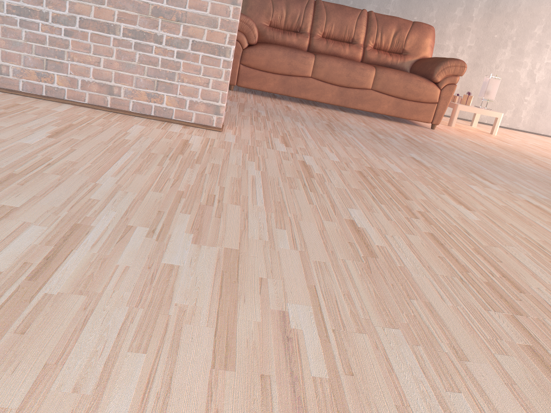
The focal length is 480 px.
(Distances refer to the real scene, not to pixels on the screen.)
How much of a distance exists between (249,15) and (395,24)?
1.49m

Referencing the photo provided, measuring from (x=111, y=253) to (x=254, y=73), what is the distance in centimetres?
343

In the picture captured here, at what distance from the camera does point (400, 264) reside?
126 centimetres

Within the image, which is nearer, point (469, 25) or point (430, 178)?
point (430, 178)

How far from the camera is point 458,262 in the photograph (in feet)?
4.45

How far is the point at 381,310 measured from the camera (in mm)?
1010

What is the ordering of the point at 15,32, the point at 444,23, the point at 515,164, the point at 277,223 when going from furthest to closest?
1. the point at 444,23
2. the point at 515,164
3. the point at 15,32
4. the point at 277,223

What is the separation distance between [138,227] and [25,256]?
0.28m

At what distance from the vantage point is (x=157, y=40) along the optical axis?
2279 mm

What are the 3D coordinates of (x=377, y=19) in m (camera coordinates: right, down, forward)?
(1.04, -1.90, 4.85)

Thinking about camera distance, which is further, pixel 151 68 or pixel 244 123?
pixel 244 123

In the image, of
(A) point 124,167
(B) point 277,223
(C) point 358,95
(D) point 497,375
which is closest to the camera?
(D) point 497,375

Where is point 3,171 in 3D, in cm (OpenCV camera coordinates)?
(-76, -10, 134)

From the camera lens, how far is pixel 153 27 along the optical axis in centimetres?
226

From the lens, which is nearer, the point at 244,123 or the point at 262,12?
the point at 244,123

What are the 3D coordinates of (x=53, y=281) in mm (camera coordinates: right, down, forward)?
(-405, 137, 870)

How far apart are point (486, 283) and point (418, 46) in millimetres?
4164

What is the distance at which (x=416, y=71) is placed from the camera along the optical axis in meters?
4.70

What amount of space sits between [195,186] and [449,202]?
1.08m

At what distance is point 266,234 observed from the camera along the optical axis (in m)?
1.28

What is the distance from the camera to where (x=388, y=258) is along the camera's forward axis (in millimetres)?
1286

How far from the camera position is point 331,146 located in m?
2.66

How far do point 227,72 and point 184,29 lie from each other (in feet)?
0.91
